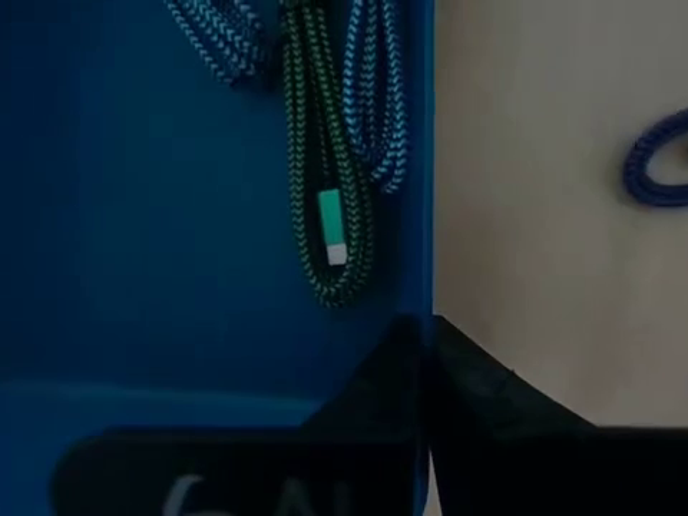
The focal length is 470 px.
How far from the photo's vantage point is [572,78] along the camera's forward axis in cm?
13.7

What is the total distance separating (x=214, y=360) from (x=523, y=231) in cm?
11.4

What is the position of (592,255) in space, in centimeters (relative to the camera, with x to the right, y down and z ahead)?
(7.8, -0.1, 13.9)

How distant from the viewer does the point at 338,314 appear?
154 millimetres

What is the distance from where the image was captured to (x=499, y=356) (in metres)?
0.146

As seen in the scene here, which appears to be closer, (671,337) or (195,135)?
(671,337)

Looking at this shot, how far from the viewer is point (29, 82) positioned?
0.176 m

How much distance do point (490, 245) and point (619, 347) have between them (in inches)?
2.03

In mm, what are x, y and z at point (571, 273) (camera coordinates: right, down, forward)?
(71, 5, 140)

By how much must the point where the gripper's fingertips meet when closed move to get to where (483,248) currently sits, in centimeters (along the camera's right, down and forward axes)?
(2.6, -2.3, 3.7)

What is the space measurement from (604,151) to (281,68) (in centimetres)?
10.5

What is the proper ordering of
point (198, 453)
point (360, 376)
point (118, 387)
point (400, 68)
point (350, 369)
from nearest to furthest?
point (198, 453), point (360, 376), point (400, 68), point (350, 369), point (118, 387)

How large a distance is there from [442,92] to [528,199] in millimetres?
44

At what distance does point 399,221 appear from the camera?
0.479 ft

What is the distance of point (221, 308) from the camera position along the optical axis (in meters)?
0.165

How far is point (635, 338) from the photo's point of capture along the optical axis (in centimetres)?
13.7

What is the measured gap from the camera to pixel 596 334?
140mm

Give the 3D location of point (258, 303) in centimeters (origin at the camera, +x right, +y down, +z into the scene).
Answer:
(-2.9, 1.5, 16.2)

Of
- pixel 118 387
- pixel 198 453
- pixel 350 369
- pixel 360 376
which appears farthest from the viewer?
pixel 118 387

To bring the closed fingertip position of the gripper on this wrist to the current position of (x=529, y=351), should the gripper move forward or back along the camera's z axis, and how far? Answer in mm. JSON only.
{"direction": "forward", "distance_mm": 36}

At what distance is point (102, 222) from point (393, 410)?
5.85 inches

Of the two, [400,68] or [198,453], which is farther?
[400,68]

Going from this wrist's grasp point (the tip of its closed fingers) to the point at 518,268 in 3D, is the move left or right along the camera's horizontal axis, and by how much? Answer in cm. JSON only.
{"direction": "right", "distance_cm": 3.6}

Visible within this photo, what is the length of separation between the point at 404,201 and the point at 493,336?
0.170 feet

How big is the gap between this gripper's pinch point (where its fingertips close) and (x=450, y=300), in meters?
0.043

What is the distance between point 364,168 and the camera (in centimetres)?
13.4

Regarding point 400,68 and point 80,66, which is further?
point 80,66
